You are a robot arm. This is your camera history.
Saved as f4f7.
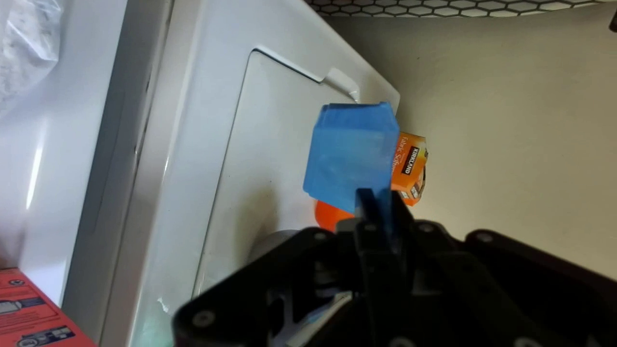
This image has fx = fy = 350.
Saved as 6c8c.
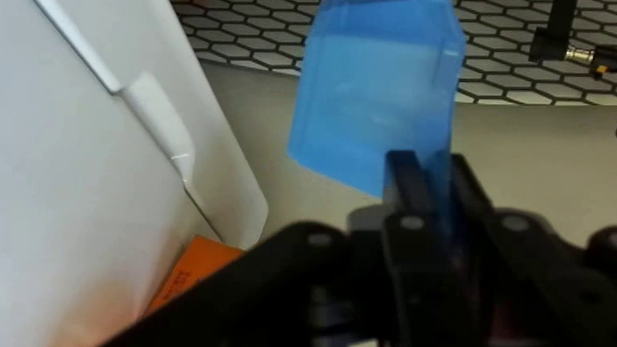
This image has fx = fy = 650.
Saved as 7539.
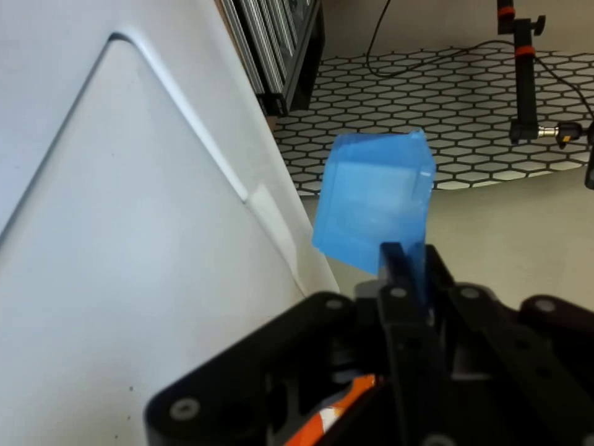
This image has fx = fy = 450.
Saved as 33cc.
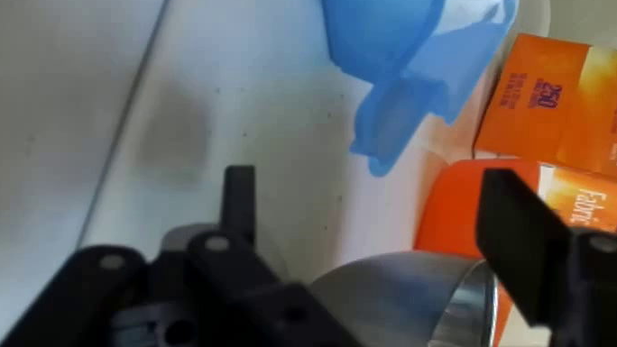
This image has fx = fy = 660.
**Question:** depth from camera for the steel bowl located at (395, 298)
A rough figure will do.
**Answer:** Approximately 198 mm

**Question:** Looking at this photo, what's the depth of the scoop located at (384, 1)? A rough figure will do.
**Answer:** Approximately 205 mm

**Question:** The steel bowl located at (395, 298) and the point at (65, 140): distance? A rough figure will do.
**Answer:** Approximately 108 mm

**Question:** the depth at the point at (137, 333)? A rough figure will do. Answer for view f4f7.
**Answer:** Approximately 363 mm

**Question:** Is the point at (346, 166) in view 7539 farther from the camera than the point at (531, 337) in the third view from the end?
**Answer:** Yes

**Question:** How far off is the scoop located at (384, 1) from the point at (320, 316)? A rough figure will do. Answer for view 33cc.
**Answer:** Approximately 132 mm

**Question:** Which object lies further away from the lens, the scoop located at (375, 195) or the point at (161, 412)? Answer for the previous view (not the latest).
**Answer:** The scoop located at (375, 195)

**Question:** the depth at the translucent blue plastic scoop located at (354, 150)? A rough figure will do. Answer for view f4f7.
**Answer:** Approximately 177 mm

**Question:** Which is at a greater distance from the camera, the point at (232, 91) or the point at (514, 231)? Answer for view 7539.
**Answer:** The point at (514, 231)

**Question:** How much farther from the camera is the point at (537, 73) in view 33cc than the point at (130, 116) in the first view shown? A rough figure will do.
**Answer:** 130 mm

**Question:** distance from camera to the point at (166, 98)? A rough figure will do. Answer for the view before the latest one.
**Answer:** Approximately 269 mm

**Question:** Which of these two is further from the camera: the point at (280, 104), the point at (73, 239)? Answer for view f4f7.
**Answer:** The point at (280, 104)

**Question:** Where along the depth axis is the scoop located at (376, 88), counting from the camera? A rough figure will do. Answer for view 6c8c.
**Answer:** Approximately 176 mm

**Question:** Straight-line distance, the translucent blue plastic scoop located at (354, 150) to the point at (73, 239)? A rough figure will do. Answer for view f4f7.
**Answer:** Approximately 242 mm

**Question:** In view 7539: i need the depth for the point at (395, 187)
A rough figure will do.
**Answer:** Approximately 171 mm

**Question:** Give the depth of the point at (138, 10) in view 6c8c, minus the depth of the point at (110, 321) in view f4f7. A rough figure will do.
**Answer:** 59 mm

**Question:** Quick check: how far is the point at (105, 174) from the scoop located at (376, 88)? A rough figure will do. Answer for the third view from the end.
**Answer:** Approximately 309 mm

